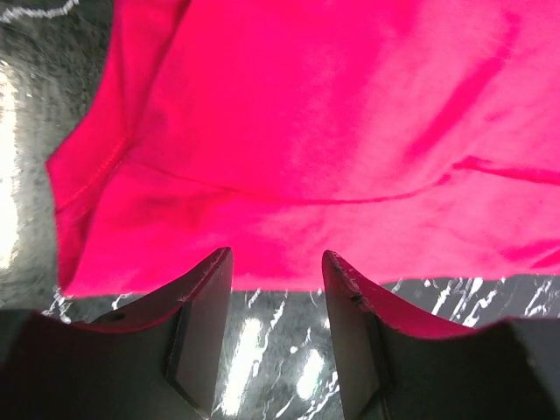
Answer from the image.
Operator: Along the viewing direction, how far away is pixel 136,190?
a. 62.3 cm b. 124.9 cm c. 31.1 cm d. 15.5 cm
Robot: d
Operator: Along the viewing direction, how far away is pixel 250,374?
a. 14.4 cm b. 47.4 cm c. 26.1 cm d. 7.9 cm
Robot: c
Operator: Along the viewing direction, how far away is pixel 476,316?
a. 150.9 cm b. 75.7 cm c. 38.0 cm d. 300.9 cm
Robot: c
Operator: Along the viewing direction, how far away is pixel 216,136?
a. 9.7 cm b. 15.9 cm c. 25.9 cm d. 5.9 cm
Robot: b
Operator: Along the viewing direction, how far away is pixel 262,191?
a. 18.3 cm b. 37.2 cm c. 26.1 cm
Robot: a
